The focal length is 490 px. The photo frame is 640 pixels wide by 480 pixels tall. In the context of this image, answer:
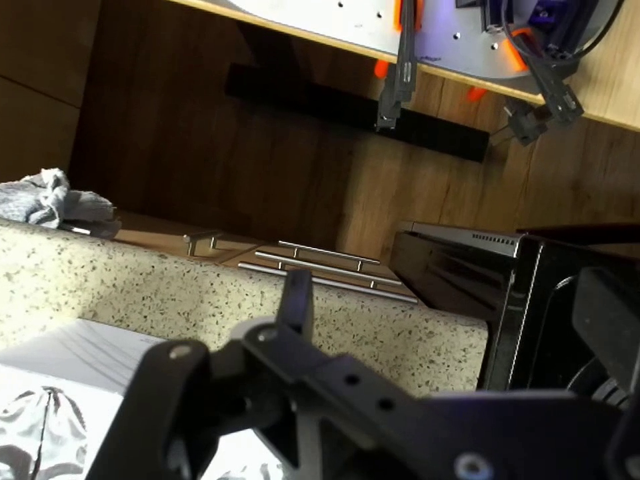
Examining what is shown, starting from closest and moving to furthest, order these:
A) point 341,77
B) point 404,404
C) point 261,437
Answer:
point 404,404 < point 261,437 < point 341,77

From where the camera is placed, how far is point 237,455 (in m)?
0.337

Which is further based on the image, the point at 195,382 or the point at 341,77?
the point at 341,77

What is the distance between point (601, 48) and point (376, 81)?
0.819 meters

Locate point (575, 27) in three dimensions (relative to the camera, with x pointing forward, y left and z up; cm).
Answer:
(46.3, -25.1, 20.8)

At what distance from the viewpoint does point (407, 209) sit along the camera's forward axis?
1.291m

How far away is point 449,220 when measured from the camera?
1291 millimetres

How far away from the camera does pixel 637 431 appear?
0.073m

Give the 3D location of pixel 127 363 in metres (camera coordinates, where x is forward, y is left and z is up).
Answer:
(0.386, 0.147, -0.095)

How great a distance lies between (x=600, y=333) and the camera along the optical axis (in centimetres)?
13.9

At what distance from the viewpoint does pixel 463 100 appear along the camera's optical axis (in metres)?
1.250

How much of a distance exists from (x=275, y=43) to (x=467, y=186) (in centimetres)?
60.2

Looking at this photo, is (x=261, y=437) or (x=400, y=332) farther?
(x=400, y=332)

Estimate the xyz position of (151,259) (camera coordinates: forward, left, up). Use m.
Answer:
(0.463, 0.154, -0.018)

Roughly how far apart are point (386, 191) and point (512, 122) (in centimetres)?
72.2

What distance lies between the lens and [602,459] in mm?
77

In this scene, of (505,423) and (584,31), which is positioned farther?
(584,31)

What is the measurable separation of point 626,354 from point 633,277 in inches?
12.53

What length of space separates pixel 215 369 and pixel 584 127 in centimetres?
140.8

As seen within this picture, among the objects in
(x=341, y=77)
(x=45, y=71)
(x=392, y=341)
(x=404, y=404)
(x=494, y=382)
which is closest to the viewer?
(x=404, y=404)

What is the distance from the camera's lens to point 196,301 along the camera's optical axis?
0.462 meters

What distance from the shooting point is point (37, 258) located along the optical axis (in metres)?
0.464

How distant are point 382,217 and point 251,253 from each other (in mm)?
507
